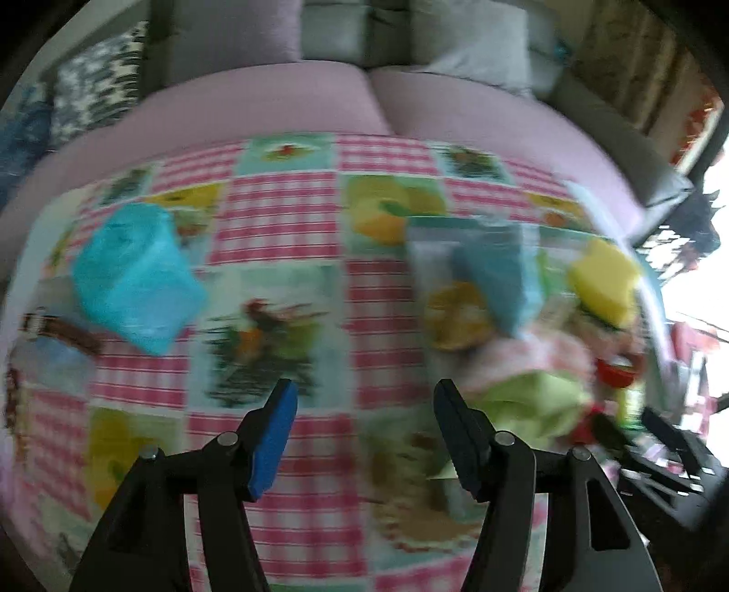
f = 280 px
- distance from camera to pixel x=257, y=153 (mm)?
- The depth is 299 mm.
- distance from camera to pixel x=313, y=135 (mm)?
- The depth is 323 mm.
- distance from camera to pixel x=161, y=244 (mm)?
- The depth is 133 mm.
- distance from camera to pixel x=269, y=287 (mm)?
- The depth is 221 mm.
